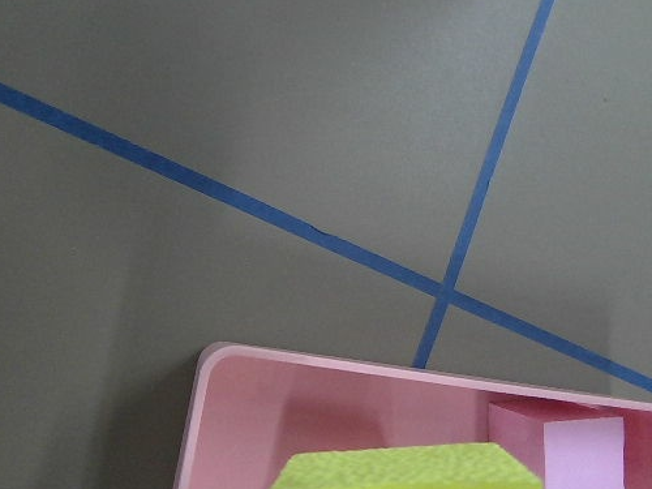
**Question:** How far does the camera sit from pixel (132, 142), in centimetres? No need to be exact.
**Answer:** That's 36 cm.

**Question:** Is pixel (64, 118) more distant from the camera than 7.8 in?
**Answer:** Yes

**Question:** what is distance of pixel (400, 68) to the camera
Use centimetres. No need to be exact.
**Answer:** Around 40 cm.

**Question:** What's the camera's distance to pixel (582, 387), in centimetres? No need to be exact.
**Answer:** It's roughly 44 cm from the lens.

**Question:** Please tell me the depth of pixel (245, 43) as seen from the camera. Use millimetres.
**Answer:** I'd estimate 376 mm.

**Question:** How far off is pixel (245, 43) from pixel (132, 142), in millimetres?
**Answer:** I'd say 92 mm.

